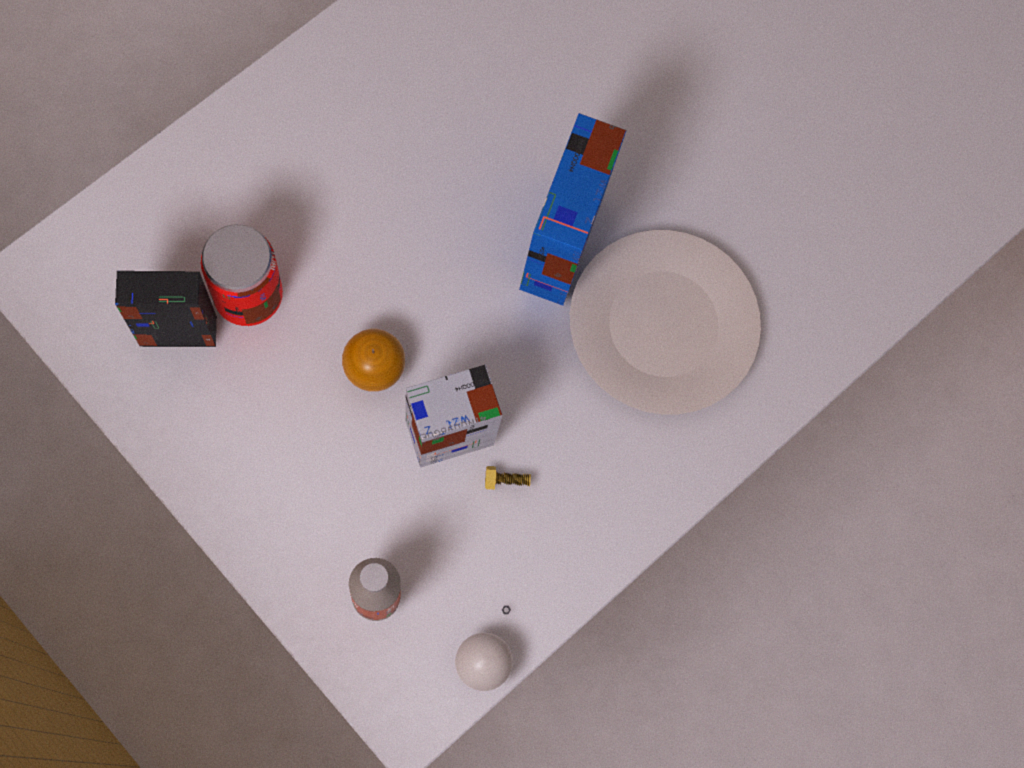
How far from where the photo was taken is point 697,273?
1.96 meters

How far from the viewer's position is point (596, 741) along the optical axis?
2704mm

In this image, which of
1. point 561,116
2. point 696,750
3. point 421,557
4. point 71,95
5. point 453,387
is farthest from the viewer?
point 71,95

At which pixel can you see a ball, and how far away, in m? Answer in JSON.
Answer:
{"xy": [483, 661], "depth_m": 1.765}

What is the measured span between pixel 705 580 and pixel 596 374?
97.9 cm

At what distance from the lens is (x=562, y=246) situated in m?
1.76

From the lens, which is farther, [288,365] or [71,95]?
[71,95]

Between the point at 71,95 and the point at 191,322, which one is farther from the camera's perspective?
the point at 71,95

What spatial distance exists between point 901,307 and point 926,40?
1.244 feet

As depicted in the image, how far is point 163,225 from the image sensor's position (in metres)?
1.94

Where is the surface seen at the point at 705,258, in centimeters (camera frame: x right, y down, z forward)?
(24.4, -15.9, 196.4)

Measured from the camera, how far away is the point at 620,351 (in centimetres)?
193.4

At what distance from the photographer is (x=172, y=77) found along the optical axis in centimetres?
295.9

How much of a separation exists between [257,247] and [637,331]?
48.4 cm

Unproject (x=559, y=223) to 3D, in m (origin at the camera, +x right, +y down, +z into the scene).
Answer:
(0.054, -0.181, 1.752)

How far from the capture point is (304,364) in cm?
190.6

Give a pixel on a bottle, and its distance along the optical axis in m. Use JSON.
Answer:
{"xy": [375, 589], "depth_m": 1.667}

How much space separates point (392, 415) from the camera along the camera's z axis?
74.70 inches

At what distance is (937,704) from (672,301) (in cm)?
118.8
